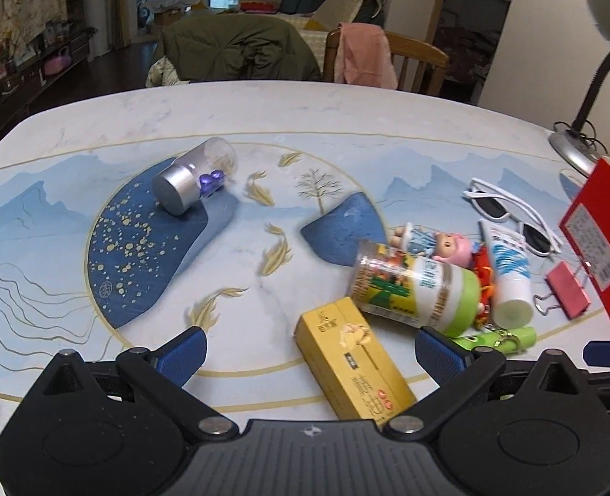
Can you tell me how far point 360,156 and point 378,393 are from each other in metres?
0.268

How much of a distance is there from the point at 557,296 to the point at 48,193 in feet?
1.717

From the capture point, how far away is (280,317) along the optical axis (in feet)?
0.671

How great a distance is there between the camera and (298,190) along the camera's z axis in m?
0.294

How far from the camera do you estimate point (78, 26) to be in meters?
2.623

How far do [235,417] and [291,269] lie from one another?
0.365 ft

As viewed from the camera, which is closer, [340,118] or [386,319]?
[386,319]

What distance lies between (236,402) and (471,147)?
44.6 cm

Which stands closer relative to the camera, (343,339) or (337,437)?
(337,437)

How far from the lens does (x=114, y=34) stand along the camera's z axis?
324.3 cm

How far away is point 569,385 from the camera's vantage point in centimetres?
6.3

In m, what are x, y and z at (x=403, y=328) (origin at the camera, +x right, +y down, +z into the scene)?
(0.066, 0.054, 0.206)

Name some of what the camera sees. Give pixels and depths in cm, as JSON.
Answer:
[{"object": "yellow box", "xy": [354, 366], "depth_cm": 15.4}, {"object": "green coat", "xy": [237, 49], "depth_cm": 98.1}, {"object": "pink cloth", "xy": [363, 54], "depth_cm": 93.7}, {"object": "silver cap", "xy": [190, 181], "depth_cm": 23.8}]

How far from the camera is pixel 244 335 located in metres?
0.193

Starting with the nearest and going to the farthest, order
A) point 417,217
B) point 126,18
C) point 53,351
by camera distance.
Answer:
1. point 53,351
2. point 417,217
3. point 126,18

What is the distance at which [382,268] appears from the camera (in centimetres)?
18.4

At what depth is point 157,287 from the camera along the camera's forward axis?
8.22 inches

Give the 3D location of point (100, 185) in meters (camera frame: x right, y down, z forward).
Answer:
(-0.206, -0.063, 0.276)
